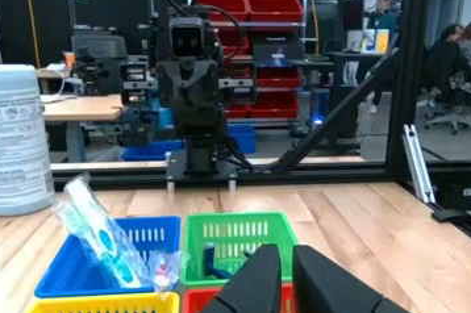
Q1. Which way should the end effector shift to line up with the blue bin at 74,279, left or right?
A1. left

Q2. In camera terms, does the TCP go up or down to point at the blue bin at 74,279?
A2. down

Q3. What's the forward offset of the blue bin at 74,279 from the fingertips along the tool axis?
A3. 0.241 m

